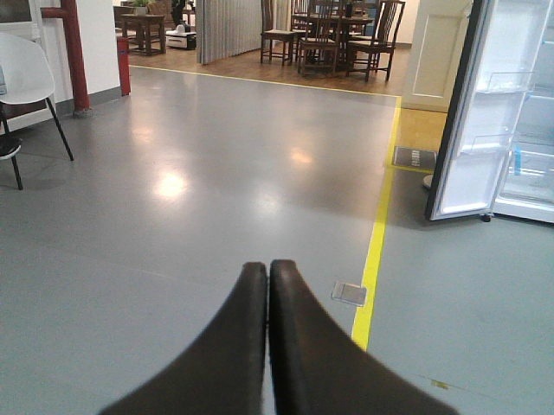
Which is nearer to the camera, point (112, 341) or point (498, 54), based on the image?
point (112, 341)

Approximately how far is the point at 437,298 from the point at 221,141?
201.6 centimetres

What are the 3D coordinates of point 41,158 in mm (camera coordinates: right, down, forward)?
(-1397, -189, 2705)

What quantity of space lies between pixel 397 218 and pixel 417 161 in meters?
0.951

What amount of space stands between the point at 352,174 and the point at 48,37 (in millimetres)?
2428

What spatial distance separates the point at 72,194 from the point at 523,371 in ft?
6.888

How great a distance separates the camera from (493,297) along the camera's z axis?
1601mm

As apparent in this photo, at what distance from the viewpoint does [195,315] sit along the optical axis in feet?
4.780

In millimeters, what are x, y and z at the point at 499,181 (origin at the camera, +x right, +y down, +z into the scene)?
(1121, -33, 2078)

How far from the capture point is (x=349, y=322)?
4.749 feet

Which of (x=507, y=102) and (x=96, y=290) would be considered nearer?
(x=96, y=290)

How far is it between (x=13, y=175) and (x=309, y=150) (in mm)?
1868

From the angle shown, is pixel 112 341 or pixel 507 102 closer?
pixel 112 341

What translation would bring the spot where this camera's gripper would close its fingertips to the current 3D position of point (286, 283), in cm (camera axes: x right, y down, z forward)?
(0.5, -0.7, -1.7)

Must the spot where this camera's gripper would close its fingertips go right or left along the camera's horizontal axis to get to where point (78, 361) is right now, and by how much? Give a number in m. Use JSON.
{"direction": "left", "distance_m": 0.545}

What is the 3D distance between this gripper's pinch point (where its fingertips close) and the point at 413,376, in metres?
1.317

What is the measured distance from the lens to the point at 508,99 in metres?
1.887

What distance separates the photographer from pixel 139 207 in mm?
2172

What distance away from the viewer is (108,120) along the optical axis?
3.527 m

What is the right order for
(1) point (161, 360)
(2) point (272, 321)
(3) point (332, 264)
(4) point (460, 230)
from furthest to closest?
1. (4) point (460, 230)
2. (3) point (332, 264)
3. (1) point (161, 360)
4. (2) point (272, 321)

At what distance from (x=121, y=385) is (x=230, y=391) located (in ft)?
4.265

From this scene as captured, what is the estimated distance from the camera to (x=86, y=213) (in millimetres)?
2091

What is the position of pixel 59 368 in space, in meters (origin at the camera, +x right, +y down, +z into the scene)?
(-0.588, 0.514, 1.235)

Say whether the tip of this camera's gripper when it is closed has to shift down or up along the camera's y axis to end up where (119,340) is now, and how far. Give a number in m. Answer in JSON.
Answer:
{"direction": "down", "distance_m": 0.441}

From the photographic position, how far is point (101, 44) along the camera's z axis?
3.807 meters

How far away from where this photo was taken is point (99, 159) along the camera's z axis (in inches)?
107.82

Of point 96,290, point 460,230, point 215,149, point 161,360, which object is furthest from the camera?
point 215,149
